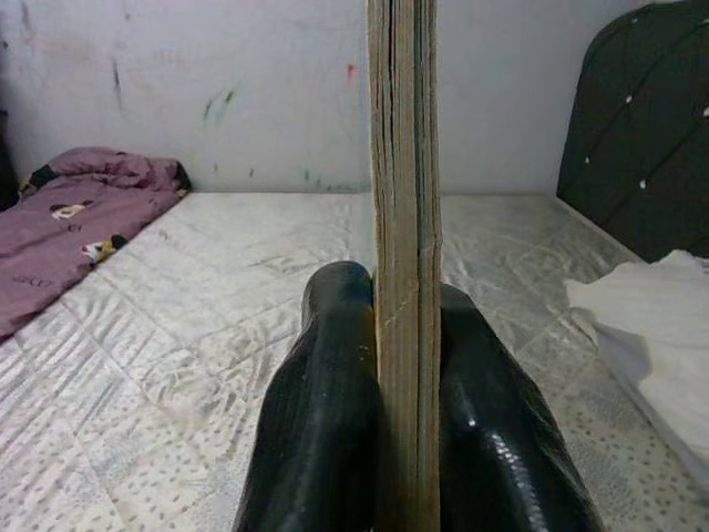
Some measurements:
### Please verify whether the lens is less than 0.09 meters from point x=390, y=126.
yes

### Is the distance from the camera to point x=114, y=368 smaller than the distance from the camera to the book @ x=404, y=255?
no

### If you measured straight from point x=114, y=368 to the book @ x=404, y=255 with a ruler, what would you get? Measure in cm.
78.8 centimeters

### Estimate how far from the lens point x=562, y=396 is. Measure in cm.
68.1 centimeters

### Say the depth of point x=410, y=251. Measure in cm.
6.5 centimeters

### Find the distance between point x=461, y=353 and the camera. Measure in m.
0.067 meters

